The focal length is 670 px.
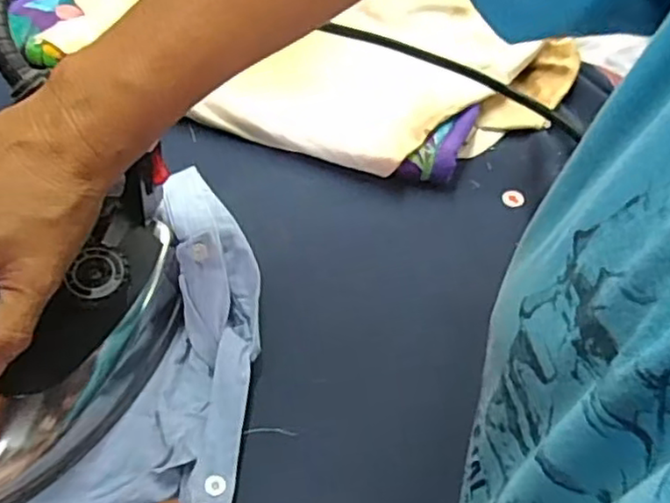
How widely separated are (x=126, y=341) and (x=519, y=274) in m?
0.232

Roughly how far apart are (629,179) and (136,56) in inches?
7.43

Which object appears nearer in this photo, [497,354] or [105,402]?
[497,354]

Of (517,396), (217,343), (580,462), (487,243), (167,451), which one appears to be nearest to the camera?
(580,462)

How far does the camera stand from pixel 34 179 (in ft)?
0.866

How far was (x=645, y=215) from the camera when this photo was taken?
0.643 ft

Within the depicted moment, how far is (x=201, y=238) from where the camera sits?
1.272ft

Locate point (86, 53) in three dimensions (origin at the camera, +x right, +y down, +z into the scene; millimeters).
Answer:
(-106, -85, 280)

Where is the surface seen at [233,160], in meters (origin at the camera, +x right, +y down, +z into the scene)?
(-0.077, -0.069, 0.500)

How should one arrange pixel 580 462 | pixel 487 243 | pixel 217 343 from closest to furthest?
pixel 580 462 → pixel 217 343 → pixel 487 243

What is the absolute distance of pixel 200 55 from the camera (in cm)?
27.4

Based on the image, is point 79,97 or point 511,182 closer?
point 79,97

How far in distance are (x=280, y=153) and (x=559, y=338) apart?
31.9 cm

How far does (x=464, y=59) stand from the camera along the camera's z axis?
1.908ft

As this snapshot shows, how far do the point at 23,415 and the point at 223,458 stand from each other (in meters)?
0.114

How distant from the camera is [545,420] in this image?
0.243 metres

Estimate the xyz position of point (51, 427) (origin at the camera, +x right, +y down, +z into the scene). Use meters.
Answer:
(-0.156, 0.096, 0.356)

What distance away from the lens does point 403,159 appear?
0.487 metres

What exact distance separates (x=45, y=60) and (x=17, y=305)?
323 millimetres

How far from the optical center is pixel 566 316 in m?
0.226

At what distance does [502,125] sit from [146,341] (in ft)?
1.079

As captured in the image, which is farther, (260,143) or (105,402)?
(260,143)

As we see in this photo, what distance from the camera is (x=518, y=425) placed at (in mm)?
263
